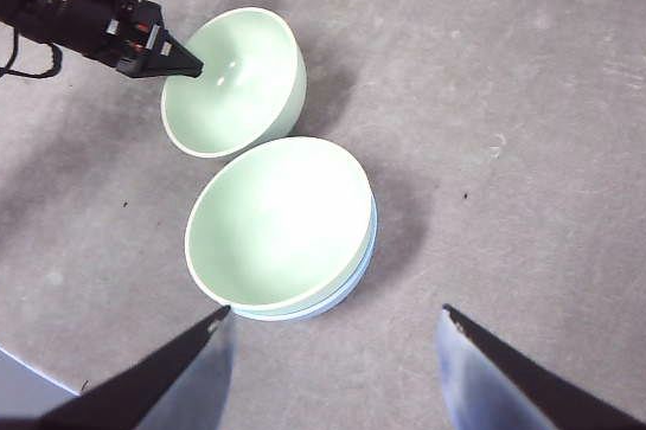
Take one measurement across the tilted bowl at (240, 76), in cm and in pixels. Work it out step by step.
Actual size ≈ 12.8 cm
Edge pixels: (162, 108), (302, 56)
Apparent size = sqrt((302 - 162)^2 + (108 - 56)^2) = 149 px
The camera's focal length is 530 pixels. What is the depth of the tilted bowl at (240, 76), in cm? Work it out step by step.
Distance = focal length * actual size / apparent size = 530 * 12.8 / 149 = 45.5 cm
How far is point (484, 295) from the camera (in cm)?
38.0
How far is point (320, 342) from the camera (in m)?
0.391
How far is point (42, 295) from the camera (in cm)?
46.2
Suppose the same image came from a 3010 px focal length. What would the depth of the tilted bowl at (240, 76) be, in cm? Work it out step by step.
Distance = focal length * actual size / apparent size = 3010 * 12.8 / 149 = 258.6 cm
